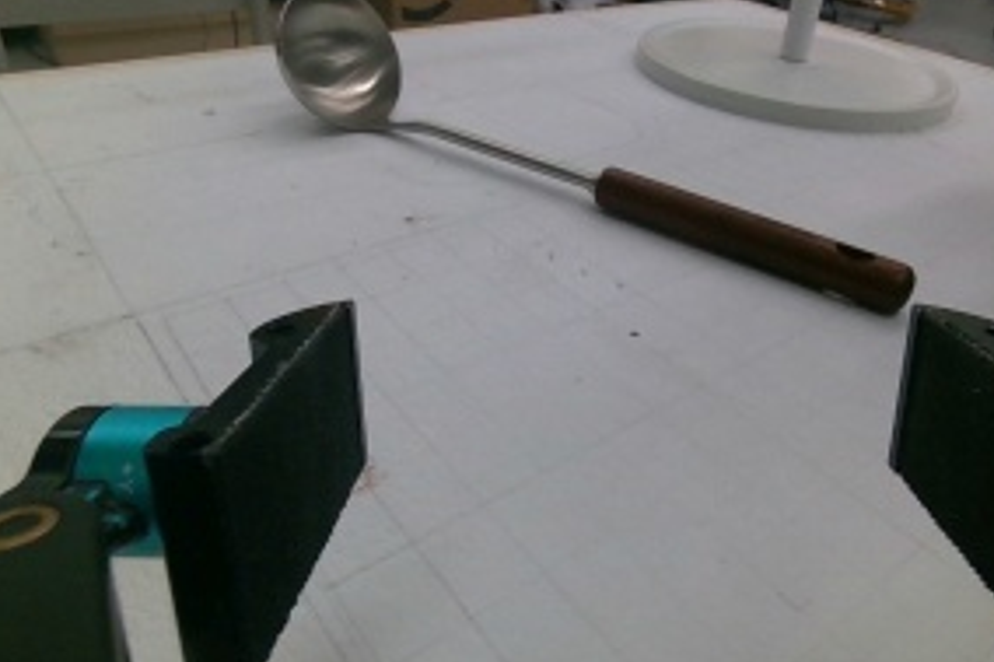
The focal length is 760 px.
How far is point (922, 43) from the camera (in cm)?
320.1
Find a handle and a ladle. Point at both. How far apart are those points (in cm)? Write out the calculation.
Handle: pixel (754, 239), depth ≈ 28.6 cm
Ladle: pixel (337, 50), depth ≈ 36.7 cm
Offset in the image plane ≈ 20.6 cm
Depth offset = 36.7 - 28.6 = 8.1 cm
Total distance = √(offset in the image plane² + depth offset²) = √(20.6² + 8.1²) = 22.1 cm
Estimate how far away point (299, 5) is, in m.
0.356
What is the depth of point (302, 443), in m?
0.084
